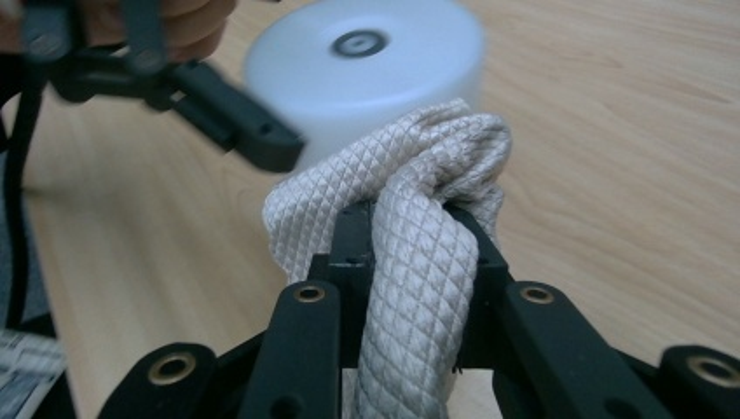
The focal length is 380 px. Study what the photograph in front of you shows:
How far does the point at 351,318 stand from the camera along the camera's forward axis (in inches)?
3.12

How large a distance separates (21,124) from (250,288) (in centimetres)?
19.7

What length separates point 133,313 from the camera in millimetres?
211

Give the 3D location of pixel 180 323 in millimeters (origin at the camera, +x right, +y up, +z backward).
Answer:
(-102, -62, -204)

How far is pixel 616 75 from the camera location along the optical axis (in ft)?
0.94

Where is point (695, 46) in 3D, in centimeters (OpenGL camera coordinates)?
(25.6, 12.8, -29.6)

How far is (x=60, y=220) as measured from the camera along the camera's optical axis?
267 mm

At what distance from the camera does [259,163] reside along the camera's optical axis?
0.12 metres

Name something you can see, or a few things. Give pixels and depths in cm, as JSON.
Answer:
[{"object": "bunched white quilted cloth", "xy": [419, 210], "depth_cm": 7.9}]

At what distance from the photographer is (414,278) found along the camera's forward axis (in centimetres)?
7.2

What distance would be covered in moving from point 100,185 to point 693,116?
422mm

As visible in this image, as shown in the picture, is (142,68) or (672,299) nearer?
(142,68)

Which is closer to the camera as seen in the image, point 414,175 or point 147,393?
point 147,393

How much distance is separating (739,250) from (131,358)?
31.2cm

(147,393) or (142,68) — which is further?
(142,68)

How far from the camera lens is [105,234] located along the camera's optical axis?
25.3 cm

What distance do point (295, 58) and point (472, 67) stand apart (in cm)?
5.9

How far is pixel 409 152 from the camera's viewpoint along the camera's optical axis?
9.2 cm
